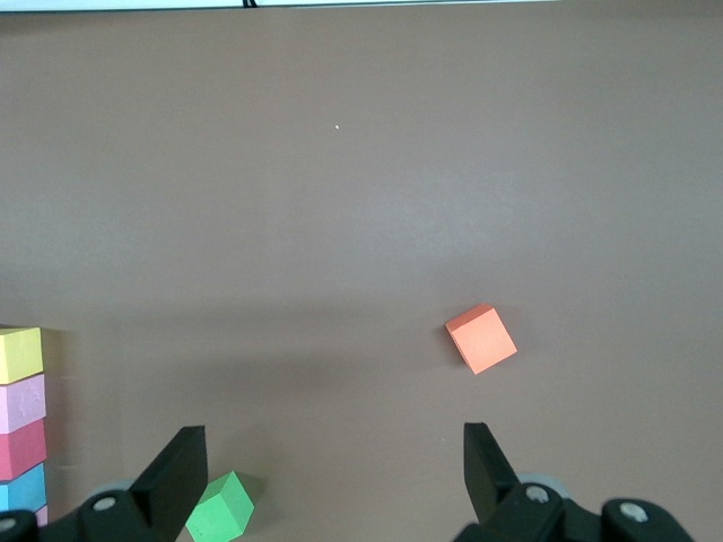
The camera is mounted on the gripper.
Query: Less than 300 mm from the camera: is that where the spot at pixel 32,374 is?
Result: No
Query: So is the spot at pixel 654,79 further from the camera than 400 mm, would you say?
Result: Yes
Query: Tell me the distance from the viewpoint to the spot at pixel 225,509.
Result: The spot at pixel 225,509 sits 551 mm from the camera.
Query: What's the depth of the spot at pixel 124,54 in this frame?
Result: The distance from the camera to the spot at pixel 124,54 is 585 mm.
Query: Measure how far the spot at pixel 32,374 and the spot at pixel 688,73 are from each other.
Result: From the spot at pixel 32,374 to the spot at pixel 688,73 it is 965 mm.
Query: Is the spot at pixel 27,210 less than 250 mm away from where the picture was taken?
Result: No
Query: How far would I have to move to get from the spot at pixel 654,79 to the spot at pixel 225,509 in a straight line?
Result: Straight-line distance, the spot at pixel 654,79 to the spot at pixel 225,509: 791 mm.
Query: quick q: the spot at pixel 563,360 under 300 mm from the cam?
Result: No
